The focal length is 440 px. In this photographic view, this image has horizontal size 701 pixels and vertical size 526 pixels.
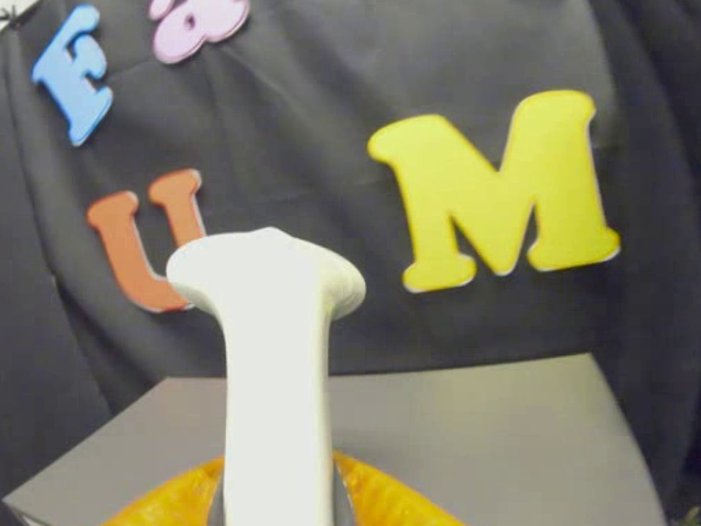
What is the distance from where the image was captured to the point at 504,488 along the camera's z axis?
0.26 meters

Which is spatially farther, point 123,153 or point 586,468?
point 123,153

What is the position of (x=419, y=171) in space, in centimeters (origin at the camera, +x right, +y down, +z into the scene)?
(10.7, -15.9, 65.9)

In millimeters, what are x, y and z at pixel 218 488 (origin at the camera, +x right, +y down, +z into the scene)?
(-36, 75, 108)

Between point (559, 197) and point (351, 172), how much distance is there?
329 millimetres

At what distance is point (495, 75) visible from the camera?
1.947 ft

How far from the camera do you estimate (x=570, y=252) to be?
2.129 ft

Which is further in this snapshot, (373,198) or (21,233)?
(21,233)

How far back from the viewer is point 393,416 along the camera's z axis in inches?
15.24

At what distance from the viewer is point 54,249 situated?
0.79 metres

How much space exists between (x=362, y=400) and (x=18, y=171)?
92.5 cm

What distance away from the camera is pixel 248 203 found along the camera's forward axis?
0.72 meters

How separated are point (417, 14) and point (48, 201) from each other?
827 millimetres

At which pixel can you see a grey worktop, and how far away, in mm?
(484, 437), 325 mm

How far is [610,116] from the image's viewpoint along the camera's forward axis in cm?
56.9

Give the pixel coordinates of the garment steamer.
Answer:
(273, 423)

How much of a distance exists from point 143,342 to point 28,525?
59.4cm

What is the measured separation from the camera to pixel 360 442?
352 millimetres

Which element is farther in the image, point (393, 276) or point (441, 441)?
point (393, 276)
